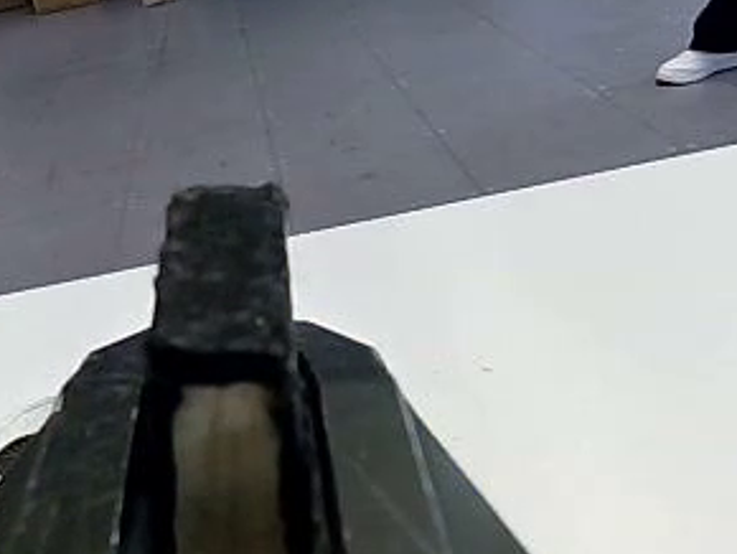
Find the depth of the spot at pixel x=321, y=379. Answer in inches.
3.1 in
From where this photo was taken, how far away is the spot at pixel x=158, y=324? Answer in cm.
7.3 cm
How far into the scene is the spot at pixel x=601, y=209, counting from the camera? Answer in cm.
40.5 cm
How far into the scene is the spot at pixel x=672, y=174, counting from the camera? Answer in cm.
42.2 cm
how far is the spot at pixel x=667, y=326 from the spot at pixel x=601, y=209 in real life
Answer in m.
0.095 m
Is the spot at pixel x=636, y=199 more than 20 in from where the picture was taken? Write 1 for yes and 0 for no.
0
